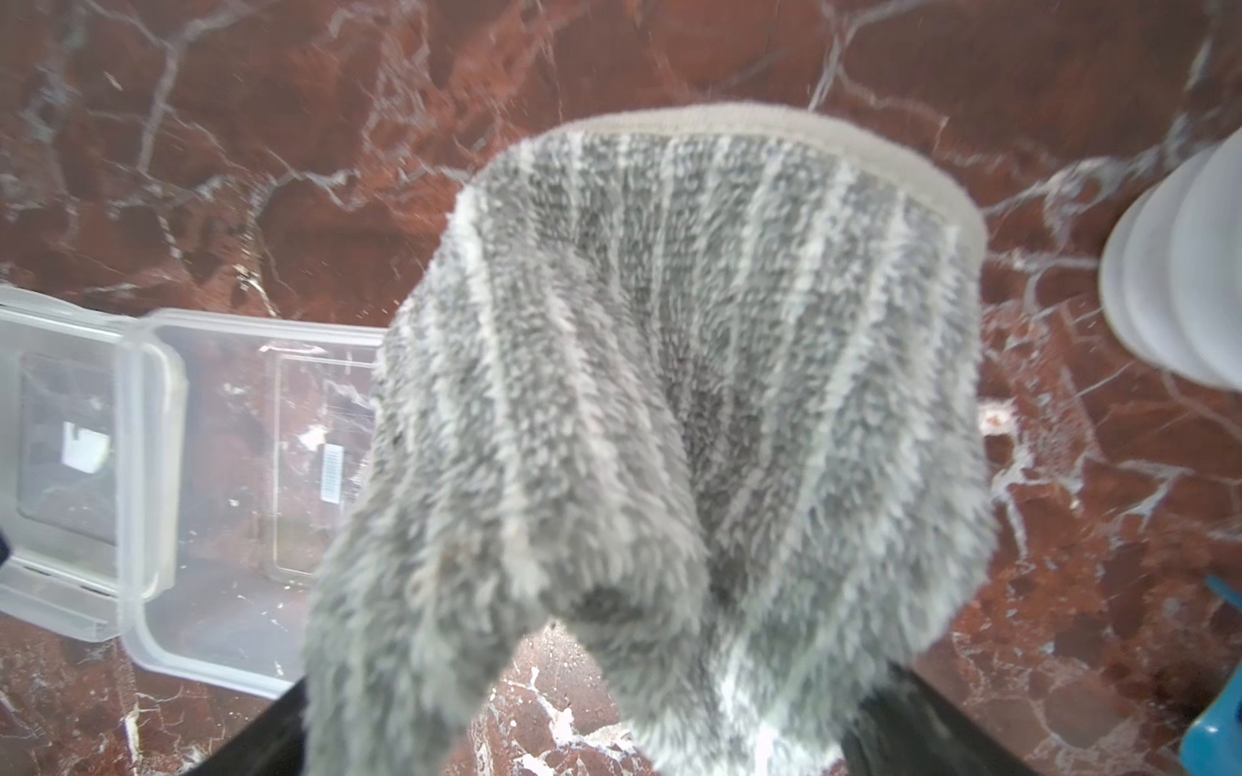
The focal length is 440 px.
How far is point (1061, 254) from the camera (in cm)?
21.1
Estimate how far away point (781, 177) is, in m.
0.08
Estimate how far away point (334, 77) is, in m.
0.26
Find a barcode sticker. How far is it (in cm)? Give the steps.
Location: (334, 454)
Edges: (329, 502), (334, 444)
Span in the image = sqrt((334 - 329)^2 + (502 - 444)^2) = 58 px
Actual span: about 3.6 cm
Depth = focal length * actual span / span in the image = 440 * 3.6 / 58 = 27.3 cm
